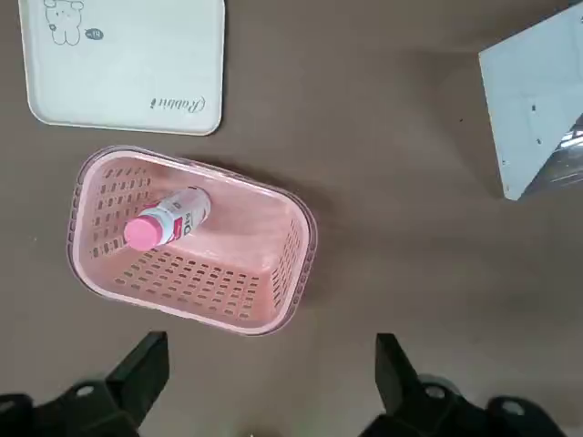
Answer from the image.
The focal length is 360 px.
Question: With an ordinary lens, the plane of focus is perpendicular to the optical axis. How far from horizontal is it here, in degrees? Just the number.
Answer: 12

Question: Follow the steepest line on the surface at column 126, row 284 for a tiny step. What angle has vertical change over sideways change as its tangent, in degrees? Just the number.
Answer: 84

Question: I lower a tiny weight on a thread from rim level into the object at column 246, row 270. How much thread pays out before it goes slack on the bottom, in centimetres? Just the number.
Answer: 16.7

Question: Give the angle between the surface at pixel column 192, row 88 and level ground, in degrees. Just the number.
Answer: 1

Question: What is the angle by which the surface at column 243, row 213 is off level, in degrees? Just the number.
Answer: 4

